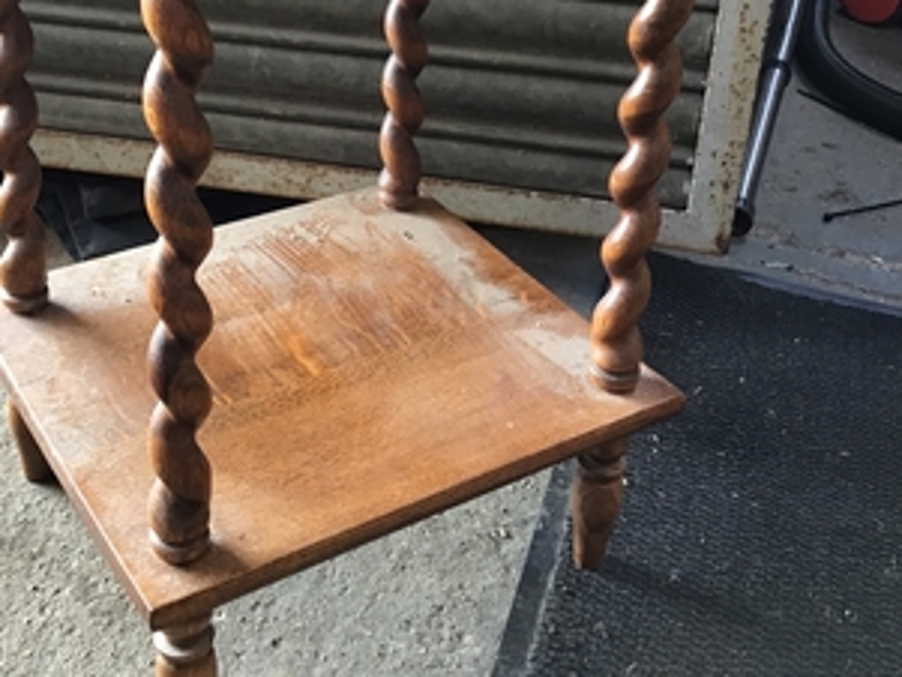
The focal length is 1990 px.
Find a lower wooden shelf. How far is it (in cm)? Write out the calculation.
Position in the image: (310, 387)
Endpoints: (28, 423), (657, 375)
Apparent size = sqrt((657 - 28)**2 + (423 - 375)**2) = 631 px
Real size ~ 44.0 cm
Depth = focal length * real size / apparent size = 1990 * 44.0 / 631 = 138.8 cm
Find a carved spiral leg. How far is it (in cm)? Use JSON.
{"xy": [175, 193], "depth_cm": 113.6}
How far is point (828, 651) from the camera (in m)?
1.435
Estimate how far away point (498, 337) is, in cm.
145.7
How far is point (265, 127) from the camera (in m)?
1.864
